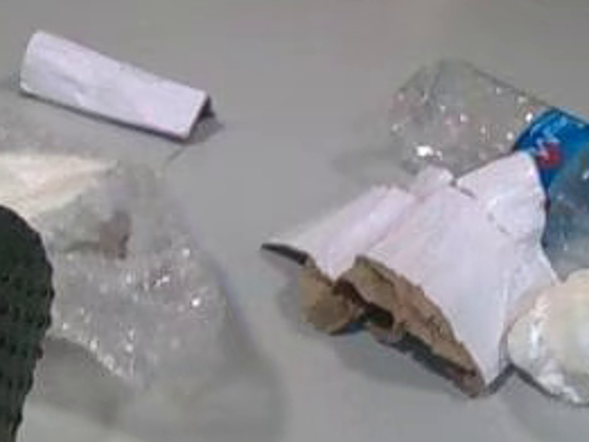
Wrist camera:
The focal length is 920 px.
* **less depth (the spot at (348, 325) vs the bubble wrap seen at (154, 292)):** The bubble wrap seen at (154, 292).
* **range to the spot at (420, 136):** 39.6 centimetres.
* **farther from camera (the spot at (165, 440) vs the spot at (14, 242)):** The spot at (165, 440).
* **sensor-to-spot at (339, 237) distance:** 33.0 centimetres.
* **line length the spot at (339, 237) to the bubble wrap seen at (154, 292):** 9.7 centimetres.
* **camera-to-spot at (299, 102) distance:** 47.5 centimetres.
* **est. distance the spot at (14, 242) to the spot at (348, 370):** 20.7 centimetres.
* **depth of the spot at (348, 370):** 29.0 centimetres.
